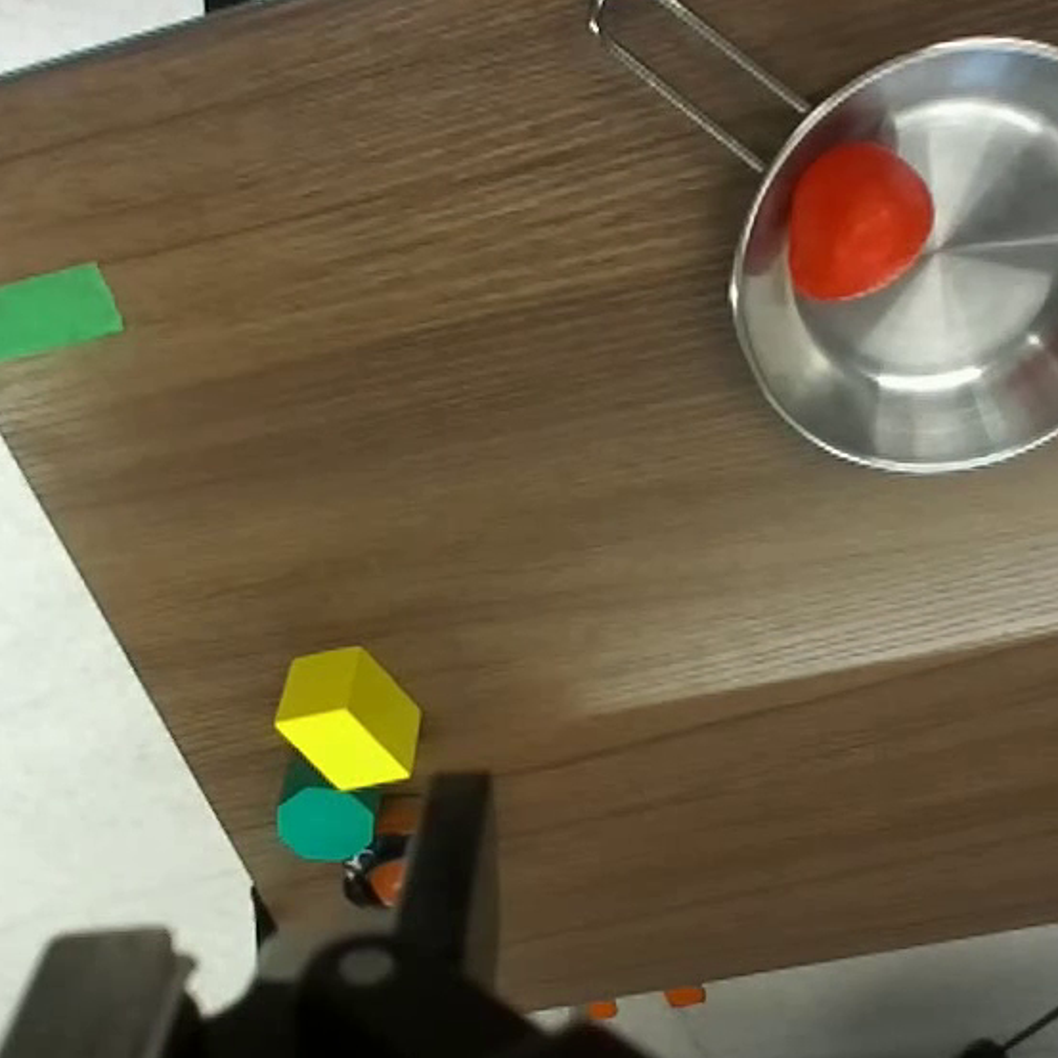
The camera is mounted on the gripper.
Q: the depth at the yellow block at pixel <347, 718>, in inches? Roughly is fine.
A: 20 inches.
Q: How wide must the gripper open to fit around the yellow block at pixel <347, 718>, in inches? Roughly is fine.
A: 2 inches.
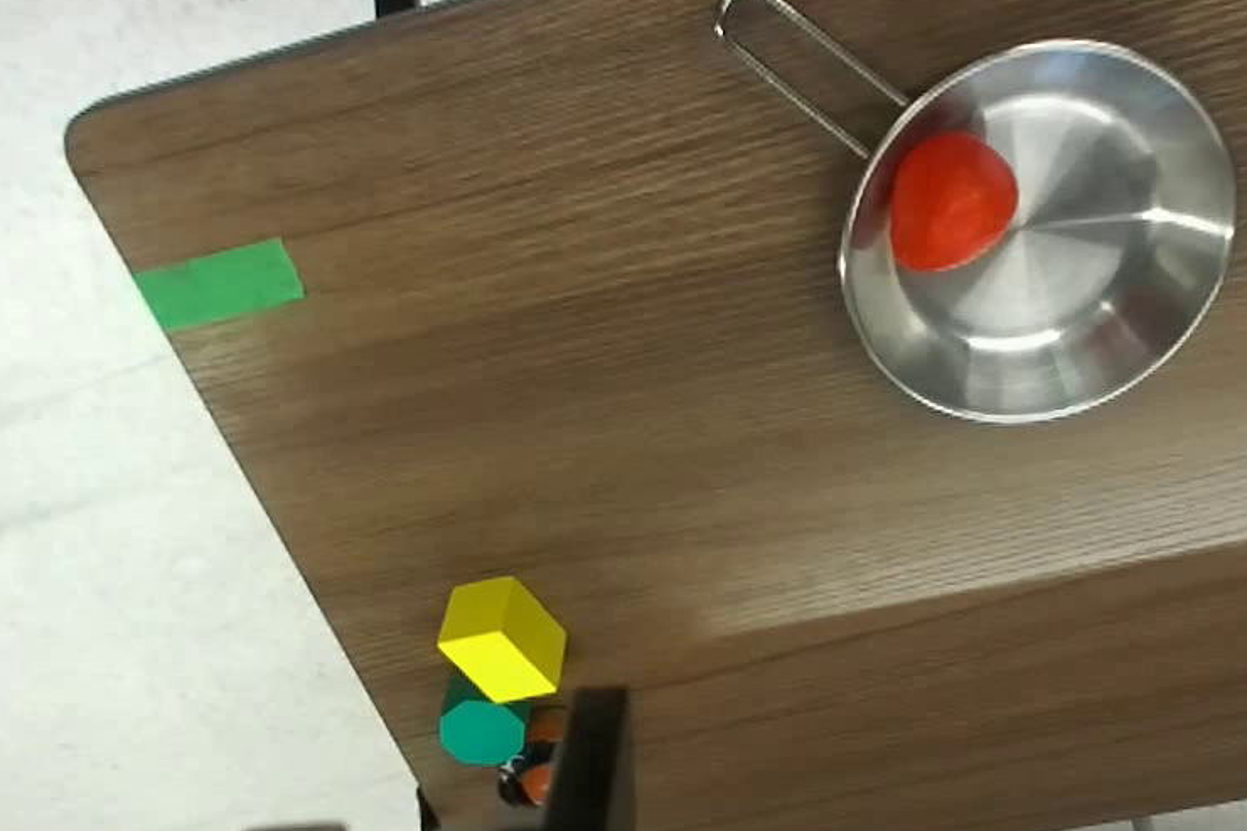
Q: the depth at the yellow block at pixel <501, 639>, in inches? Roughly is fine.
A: 20 inches.
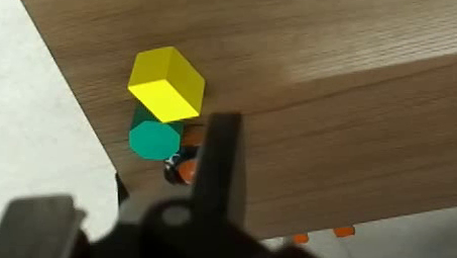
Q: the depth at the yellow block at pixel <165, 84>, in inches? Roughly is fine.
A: 20 inches.
